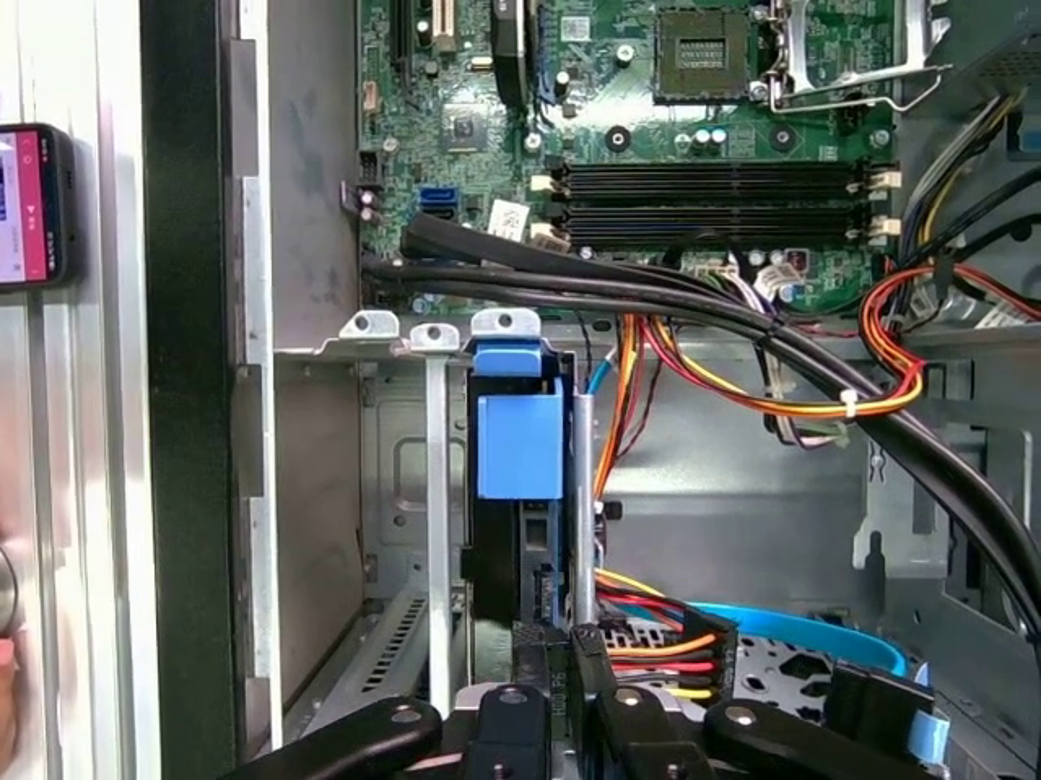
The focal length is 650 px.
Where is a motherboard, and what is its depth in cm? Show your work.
Location: (716, 98)
Edge pixels: (361, 156), (893, 156)
Size in the image = 893 - 361 = 532 px
Physical size ~ 24.3 cm
Distance = focal length * physical size / size in the image = 650 * 24.3 / 532 = 29.7 cm
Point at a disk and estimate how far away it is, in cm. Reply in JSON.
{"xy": [521, 447], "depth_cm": 16.1}
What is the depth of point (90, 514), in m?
0.33
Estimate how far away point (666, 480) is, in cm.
31.8
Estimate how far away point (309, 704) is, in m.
0.21
